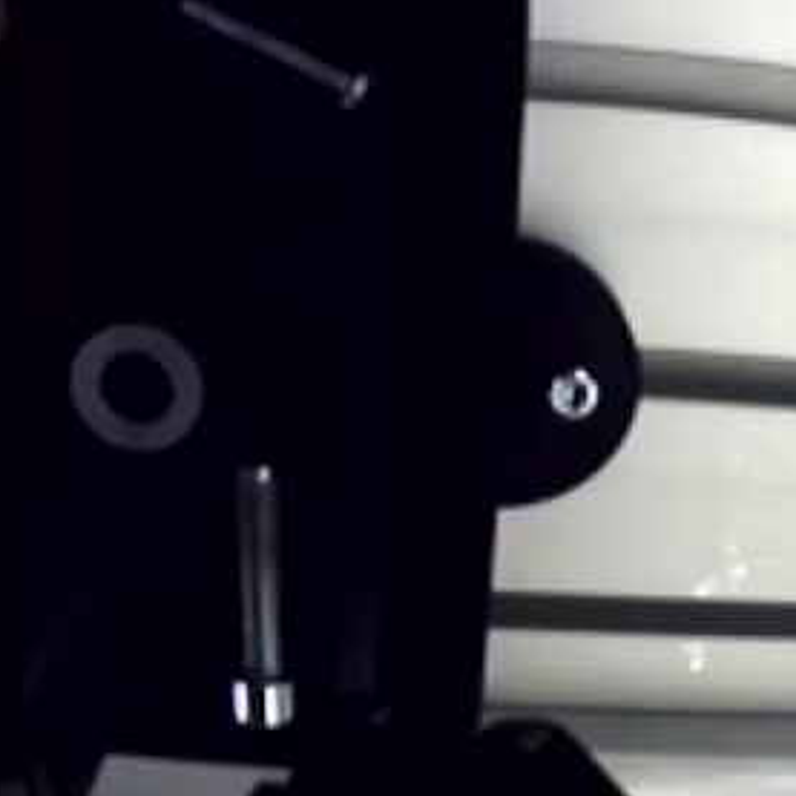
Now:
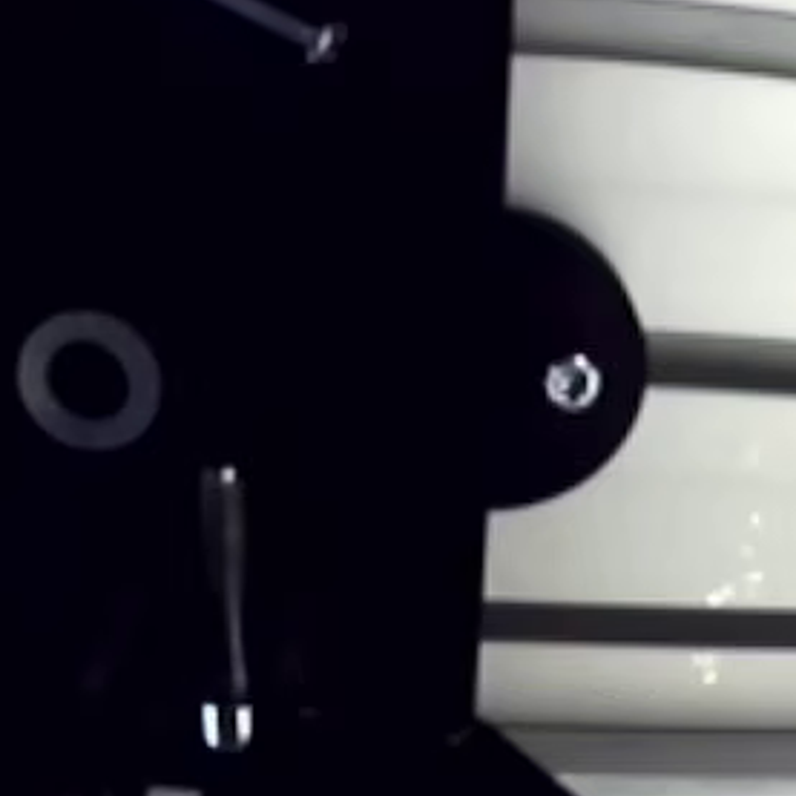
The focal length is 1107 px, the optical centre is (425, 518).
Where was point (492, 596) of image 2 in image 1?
[500, 586]
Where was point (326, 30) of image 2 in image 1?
[360, 78]
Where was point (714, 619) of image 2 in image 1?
[702, 609]
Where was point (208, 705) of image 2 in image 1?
[238, 682]
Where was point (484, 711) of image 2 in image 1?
[491, 695]
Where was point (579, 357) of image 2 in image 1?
[579, 372]
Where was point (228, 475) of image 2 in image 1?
[263, 475]
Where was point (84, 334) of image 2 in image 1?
[134, 345]
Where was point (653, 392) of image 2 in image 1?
[646, 403]
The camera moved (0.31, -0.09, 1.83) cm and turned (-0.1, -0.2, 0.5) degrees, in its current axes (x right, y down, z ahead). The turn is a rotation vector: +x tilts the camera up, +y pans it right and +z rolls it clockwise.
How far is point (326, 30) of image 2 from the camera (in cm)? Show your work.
Match in image 1: (360, 78)
Lens distortion: too large to triangulate
Depth by eye ≈ 13.3 cm
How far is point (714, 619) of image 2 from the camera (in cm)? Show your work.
Match in image 1: (702, 609)
Lens distortion: small
With the camera's turn undone = (702, 609) rotated by (0.1, 0.2, -0.5) degrees = (707, 605)
Disparity in y = 605 − 619 = -14 px
Pixels from centre = 605 − 518 = 87 px
Depth = (focal length × move down − pixels from centre × move ahead) / disparity = (1107 × (-0.09) − 87 × 1.83) / (-14) = (-99.63 − 159.21) / (-14) = -258.84 / (-14) = 18.5 cm
